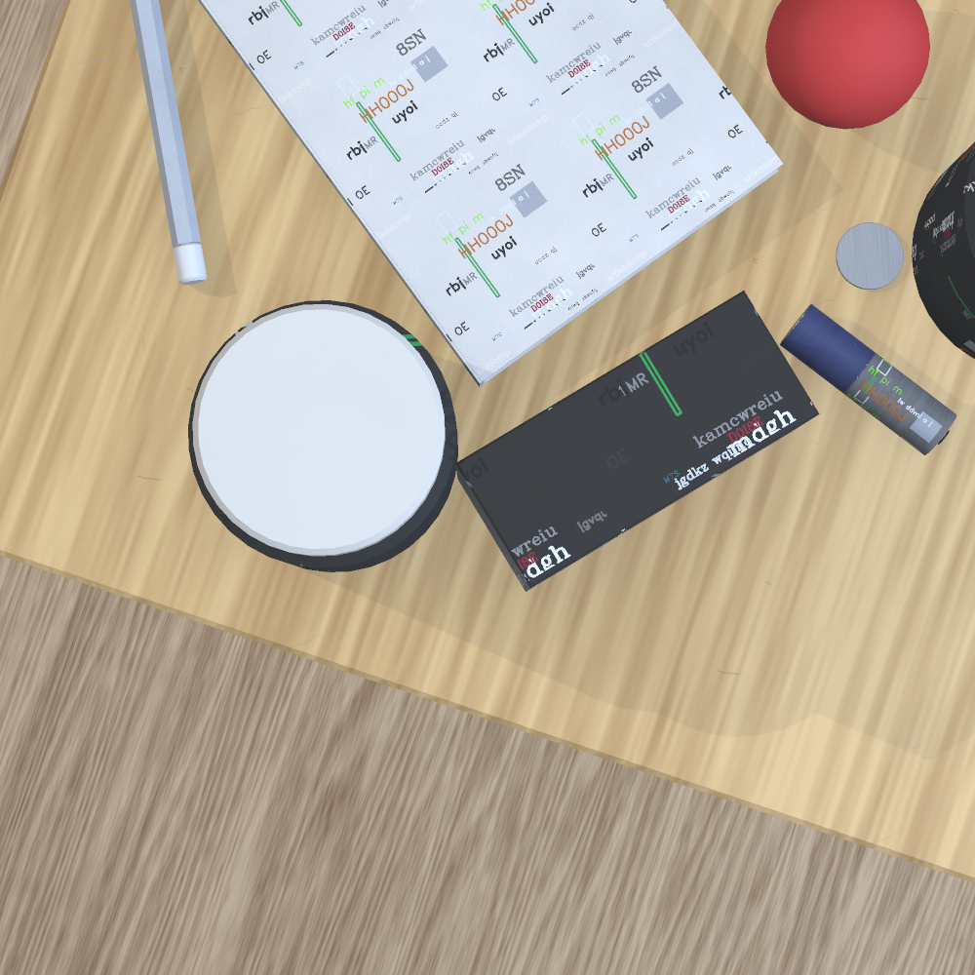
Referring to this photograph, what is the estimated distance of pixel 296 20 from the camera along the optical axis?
2.986ft

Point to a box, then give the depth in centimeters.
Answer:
[635, 441], 82.5 centimeters

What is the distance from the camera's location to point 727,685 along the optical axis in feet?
2.995

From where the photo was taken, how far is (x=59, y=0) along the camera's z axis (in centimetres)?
157.1

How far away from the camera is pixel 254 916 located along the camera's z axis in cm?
154.1

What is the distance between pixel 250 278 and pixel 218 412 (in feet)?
0.370

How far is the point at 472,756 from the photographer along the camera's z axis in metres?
1.547

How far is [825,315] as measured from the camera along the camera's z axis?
0.907 metres

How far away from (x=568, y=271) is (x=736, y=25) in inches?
4.37

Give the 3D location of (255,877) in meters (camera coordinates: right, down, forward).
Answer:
(-0.139, 0.234, 1.543)

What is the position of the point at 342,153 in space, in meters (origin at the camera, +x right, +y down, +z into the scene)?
(-0.051, -0.118, 0.908)

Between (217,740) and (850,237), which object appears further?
(217,740)

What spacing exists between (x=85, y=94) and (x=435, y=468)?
0.700ft

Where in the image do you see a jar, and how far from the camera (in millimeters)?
(324, 436), 820 millimeters

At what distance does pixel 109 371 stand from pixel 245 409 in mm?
115

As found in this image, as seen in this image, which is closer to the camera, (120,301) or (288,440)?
(288,440)

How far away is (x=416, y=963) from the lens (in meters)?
1.540

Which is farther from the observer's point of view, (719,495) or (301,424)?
(719,495)

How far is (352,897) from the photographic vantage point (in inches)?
60.71
